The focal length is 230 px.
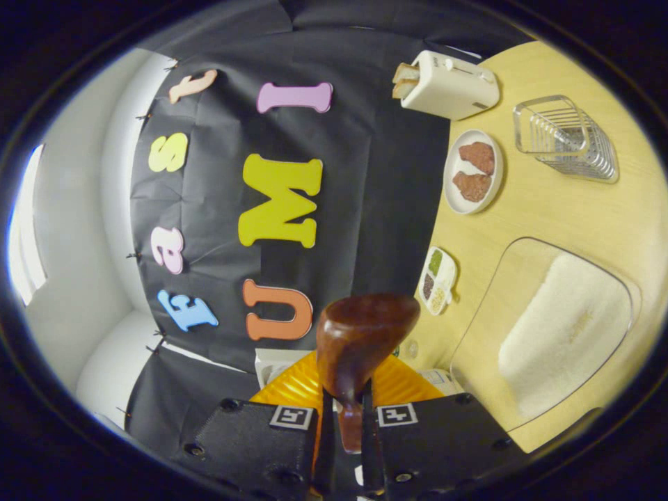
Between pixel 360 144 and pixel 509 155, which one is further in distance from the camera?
pixel 360 144

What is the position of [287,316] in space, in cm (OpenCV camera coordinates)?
(-19.8, 31.4, 89.0)

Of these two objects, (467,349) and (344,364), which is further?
(467,349)

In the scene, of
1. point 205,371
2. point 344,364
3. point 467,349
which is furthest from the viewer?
point 205,371

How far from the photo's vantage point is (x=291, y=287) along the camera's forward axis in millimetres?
862

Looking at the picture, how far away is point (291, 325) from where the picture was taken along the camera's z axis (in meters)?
0.896

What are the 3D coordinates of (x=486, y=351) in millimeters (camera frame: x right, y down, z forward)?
(272, 204, 292)

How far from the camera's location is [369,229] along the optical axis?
2.629 ft

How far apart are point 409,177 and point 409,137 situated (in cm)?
18.2

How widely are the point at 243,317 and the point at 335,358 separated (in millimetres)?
961

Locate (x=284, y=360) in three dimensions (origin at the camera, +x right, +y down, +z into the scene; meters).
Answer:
(-0.082, 0.205, 0.322)

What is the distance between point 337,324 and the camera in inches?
2.55

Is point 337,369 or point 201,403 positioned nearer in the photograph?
point 337,369

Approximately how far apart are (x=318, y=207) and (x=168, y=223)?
2.264 ft

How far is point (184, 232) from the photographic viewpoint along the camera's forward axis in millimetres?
803

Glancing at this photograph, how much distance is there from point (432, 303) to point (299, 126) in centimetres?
80.4

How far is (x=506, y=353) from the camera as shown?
0.777 ft

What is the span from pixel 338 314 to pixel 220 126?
0.971 m

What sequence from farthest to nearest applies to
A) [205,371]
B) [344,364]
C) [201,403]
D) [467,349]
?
[205,371] > [201,403] > [467,349] > [344,364]

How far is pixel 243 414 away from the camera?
5.4cm

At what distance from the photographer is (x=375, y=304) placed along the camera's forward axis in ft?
0.233

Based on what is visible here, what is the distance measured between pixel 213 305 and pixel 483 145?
3.769 feet

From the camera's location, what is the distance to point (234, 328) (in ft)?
2.990
